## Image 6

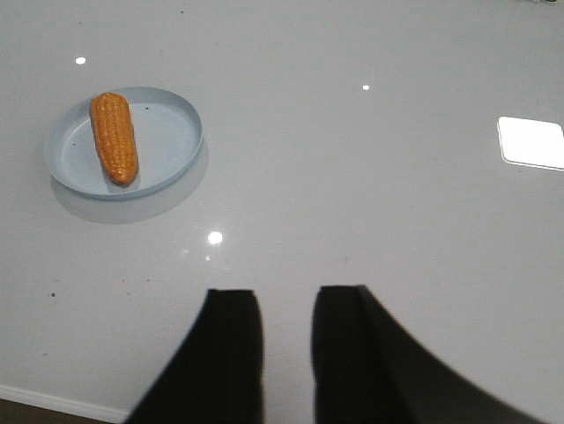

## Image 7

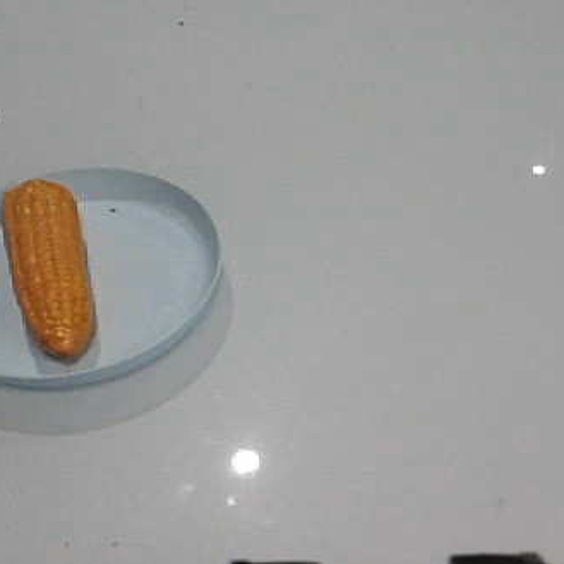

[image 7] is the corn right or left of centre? left
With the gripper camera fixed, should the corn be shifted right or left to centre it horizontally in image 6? right
